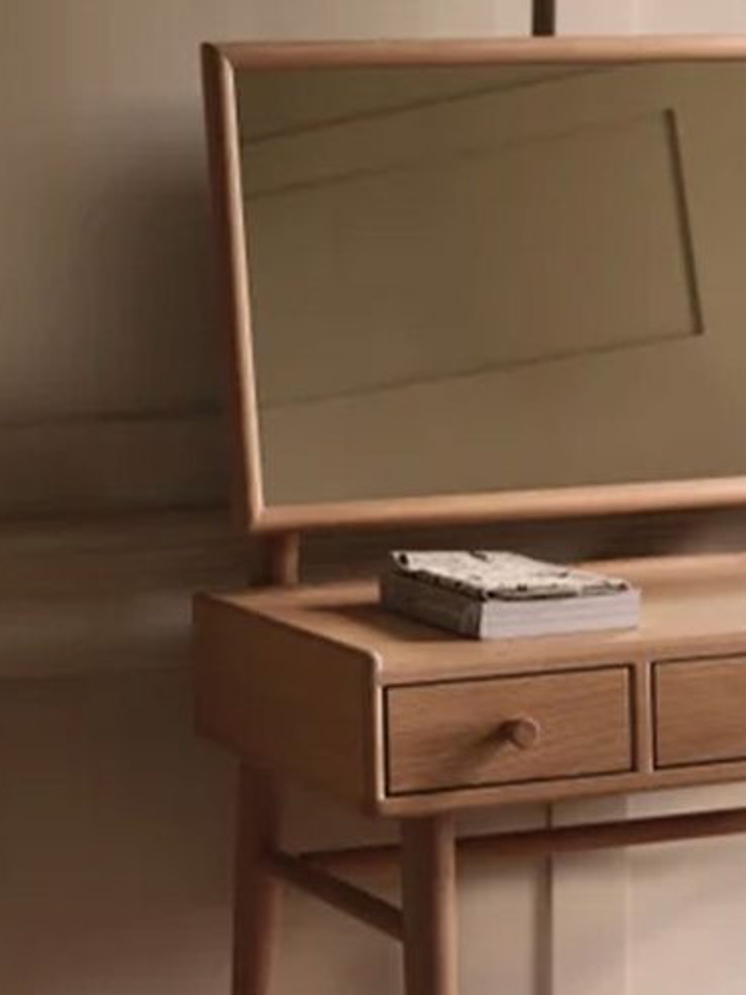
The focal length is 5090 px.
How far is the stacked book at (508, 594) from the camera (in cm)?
450.1
